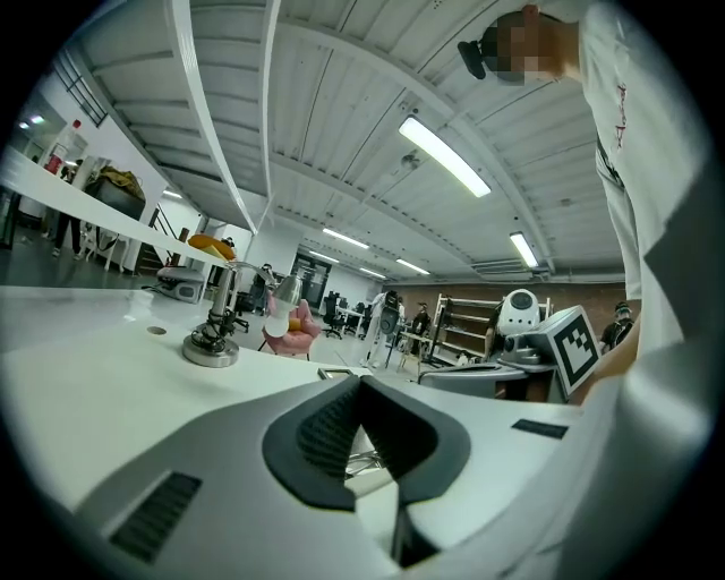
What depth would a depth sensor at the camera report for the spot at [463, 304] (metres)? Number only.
4.28
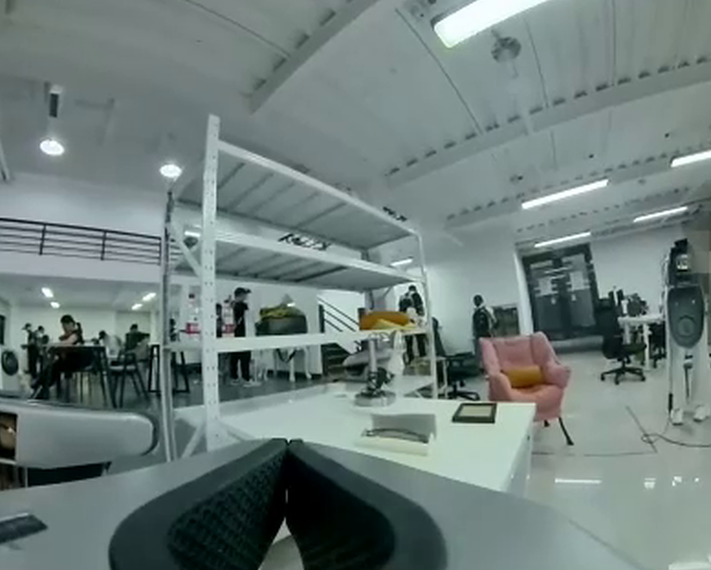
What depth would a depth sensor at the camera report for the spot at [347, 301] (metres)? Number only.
5.39
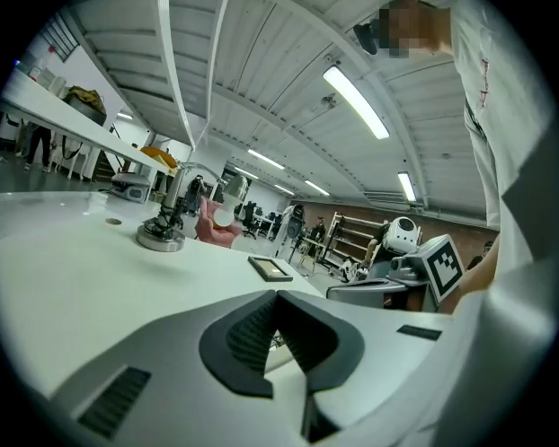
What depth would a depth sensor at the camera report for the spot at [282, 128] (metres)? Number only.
2.42
